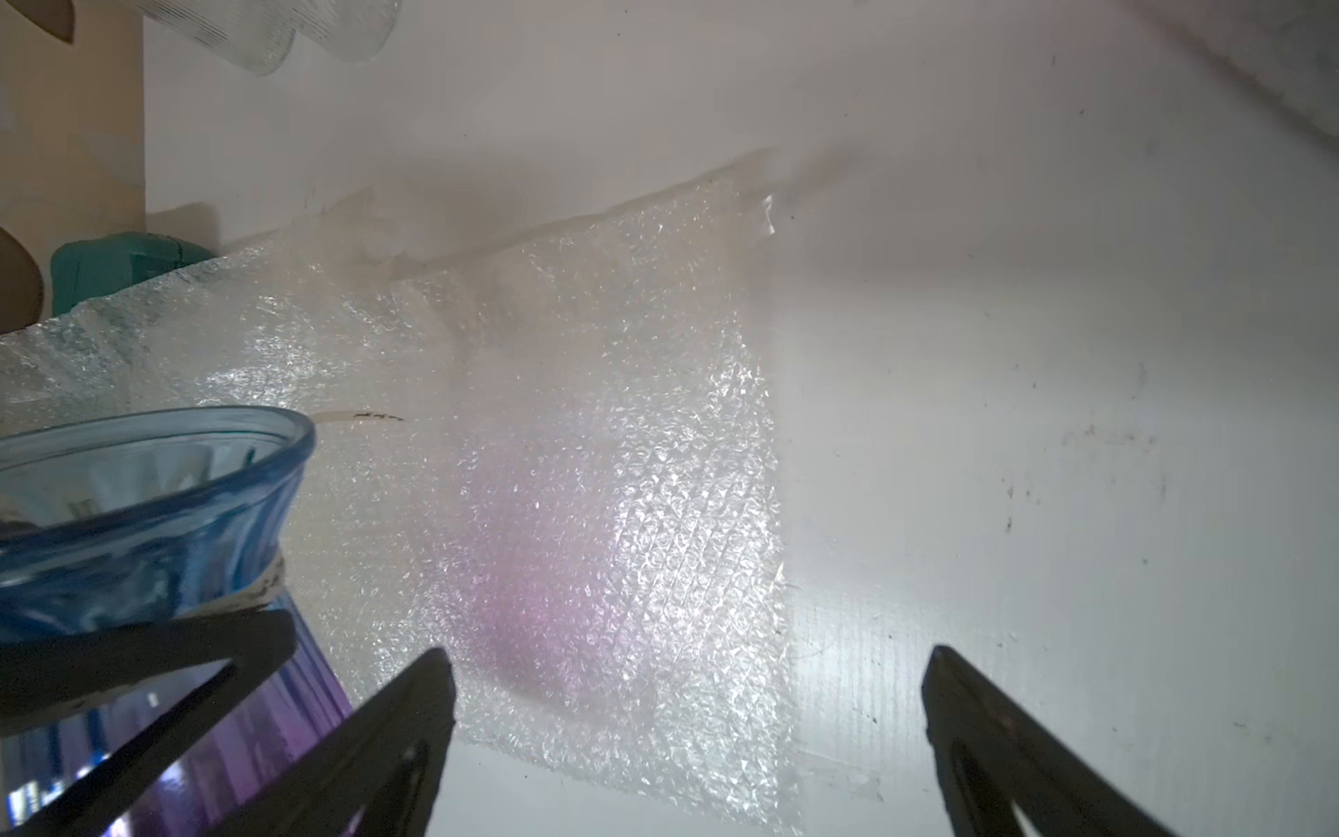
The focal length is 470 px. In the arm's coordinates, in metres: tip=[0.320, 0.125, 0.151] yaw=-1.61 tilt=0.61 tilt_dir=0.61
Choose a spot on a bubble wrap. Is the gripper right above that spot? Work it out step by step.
Bubble wrap: pixel (537, 521)
Where the gripper would land: (791, 532)
Offset right in the picture ≈ -0.149 m
Offset up in the picture ≈ -0.007 m, ignoring height (the point only appears above the landing spot because of the viewpoint)
Picture right, in the arm's axes = (cos(yaw), sin(yaw)) = (cos(-1.61), sin(-1.61)) = (-0.039, -0.999)
Picture up, in the arm's axes = (-sin(yaw), cos(yaw)) = (0.999, -0.039)
Move = offset right · picture right + offset up · picture up = -0.149 · (-0.039, -0.999) + (-0.007) · (0.999, -0.039) = (-0.001, 0.149) m
Target = tip + move = (0.320, 0.125) + (-0.001, 0.149) = (0.319, 0.274) m
Distance to move = √((-0.001)² + 0.149²) = 0.149 m
Lined up (within 0.02 m)? 0.149 ≥ 0.02, so no
